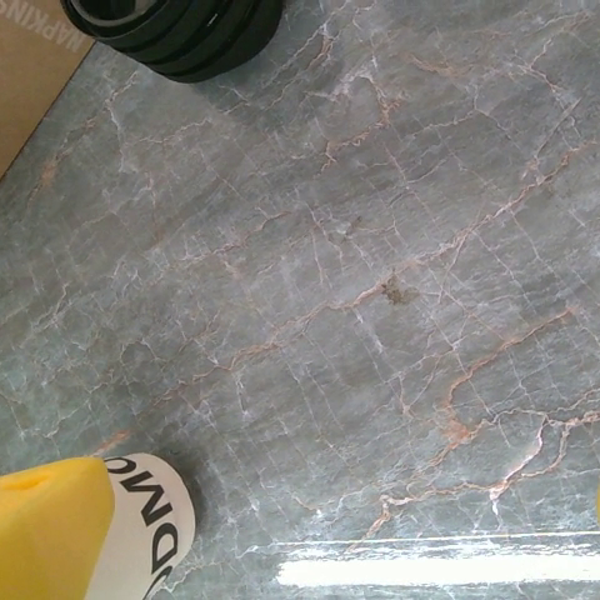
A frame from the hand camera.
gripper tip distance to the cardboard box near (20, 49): 0.30 m.
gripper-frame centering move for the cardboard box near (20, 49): 0.18 m to the left, 0.08 m up.
